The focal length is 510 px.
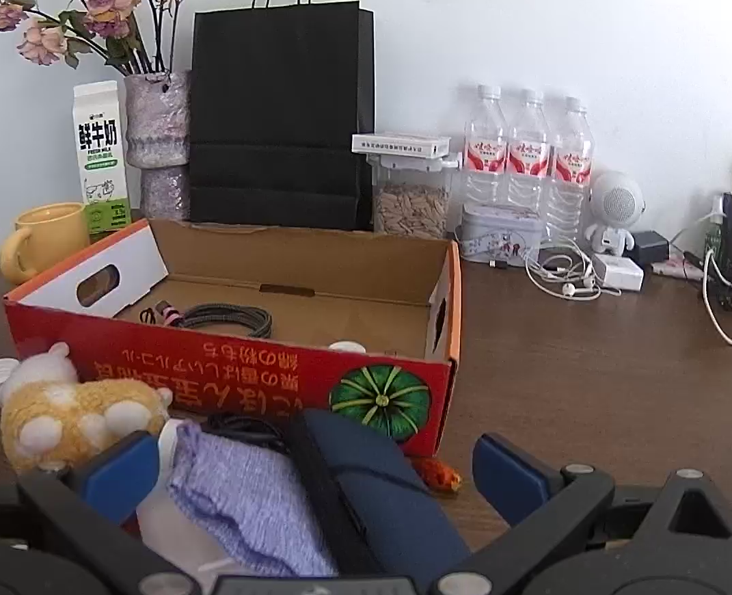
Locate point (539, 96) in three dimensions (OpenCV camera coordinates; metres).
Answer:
(0.247, -0.280, 0.644)

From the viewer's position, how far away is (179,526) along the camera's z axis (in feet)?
0.627

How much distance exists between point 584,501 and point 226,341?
241 mm

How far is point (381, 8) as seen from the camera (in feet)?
2.173

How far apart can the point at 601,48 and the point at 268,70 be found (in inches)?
18.80

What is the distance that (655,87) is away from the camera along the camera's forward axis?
2.038ft

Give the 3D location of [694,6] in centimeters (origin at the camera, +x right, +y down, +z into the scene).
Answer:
(50.6, -43.8, 55.3)

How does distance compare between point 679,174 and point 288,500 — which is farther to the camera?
point 679,174

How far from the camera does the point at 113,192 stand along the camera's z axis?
689mm

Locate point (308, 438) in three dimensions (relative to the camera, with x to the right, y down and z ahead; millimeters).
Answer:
(-27, 68, 240)

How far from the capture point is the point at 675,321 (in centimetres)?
50.9

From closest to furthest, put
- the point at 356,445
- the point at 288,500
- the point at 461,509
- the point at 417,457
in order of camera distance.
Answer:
the point at 288,500 < the point at 356,445 < the point at 461,509 < the point at 417,457

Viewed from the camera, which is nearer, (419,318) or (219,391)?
(219,391)

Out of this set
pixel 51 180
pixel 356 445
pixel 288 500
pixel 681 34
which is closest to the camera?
pixel 288 500

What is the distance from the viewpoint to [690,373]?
406 millimetres

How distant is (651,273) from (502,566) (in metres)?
0.722

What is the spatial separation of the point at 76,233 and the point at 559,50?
2.271 feet

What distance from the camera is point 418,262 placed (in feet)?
1.592

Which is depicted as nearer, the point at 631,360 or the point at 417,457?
the point at 417,457

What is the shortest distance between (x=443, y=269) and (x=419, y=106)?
0.353 meters

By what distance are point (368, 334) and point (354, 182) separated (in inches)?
11.01

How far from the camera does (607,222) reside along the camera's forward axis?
66.5cm

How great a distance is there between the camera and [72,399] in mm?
244
